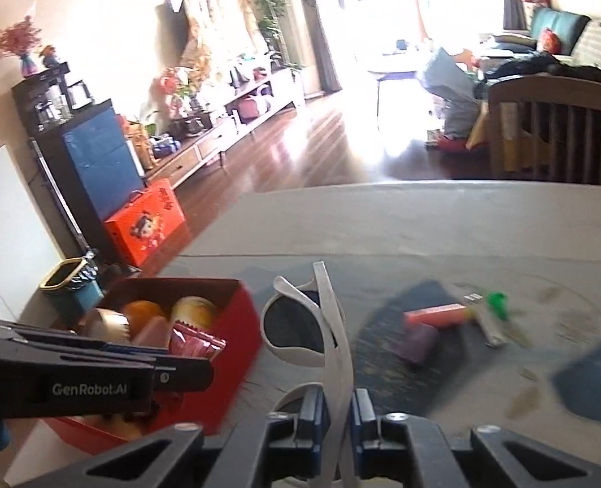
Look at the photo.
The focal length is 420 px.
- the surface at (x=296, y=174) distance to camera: 279.8 cm
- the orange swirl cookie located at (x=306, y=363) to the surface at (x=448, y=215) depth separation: No orange swirl cookie in view
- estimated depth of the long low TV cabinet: 348.3 cm
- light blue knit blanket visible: No
